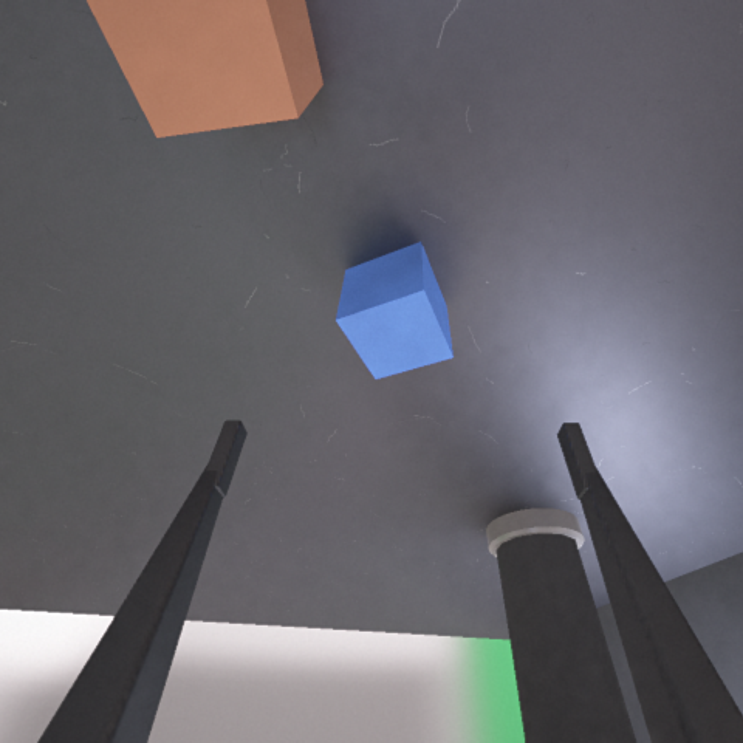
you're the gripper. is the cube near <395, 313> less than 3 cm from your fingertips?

nope

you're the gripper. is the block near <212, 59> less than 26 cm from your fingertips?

yep

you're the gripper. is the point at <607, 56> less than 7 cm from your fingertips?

nope

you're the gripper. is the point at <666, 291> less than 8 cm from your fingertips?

nope

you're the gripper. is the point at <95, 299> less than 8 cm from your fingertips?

nope

